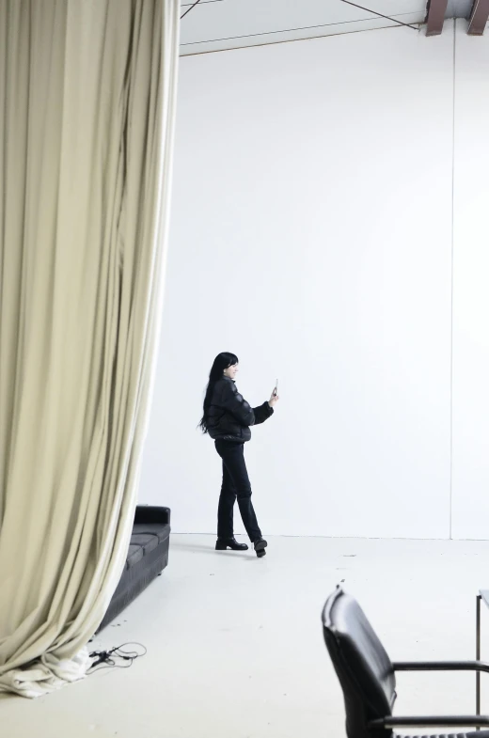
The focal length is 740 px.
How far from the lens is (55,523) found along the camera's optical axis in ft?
10.5

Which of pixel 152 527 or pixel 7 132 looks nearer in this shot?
pixel 7 132

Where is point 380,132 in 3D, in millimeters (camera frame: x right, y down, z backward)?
(1223, -2132, -6668)

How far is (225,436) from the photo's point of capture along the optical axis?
18.7ft

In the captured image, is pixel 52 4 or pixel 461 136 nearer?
pixel 52 4

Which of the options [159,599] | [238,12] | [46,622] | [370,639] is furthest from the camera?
[238,12]

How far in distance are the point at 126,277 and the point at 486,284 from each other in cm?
418

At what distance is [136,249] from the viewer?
10.9 ft

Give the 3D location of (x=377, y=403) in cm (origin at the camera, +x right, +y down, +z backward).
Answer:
(118, 31, -656)

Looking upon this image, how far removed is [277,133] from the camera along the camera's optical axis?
22.2 feet

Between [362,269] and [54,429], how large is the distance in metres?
4.06

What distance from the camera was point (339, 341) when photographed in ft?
21.7

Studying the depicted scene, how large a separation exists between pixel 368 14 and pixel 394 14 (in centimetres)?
23

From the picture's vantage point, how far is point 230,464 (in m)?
5.73

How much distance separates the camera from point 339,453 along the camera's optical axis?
6582 millimetres

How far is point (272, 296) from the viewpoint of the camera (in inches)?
263

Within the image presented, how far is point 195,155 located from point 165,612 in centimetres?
426

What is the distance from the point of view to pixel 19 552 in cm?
325

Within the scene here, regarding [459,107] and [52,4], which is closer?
[52,4]

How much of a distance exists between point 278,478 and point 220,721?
151 inches

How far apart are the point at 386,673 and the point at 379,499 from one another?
456cm

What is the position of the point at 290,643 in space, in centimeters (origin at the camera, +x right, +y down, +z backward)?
(23, 140, -377)

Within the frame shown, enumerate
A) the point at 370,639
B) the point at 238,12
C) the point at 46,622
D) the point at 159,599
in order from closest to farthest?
the point at 370,639
the point at 46,622
the point at 159,599
the point at 238,12
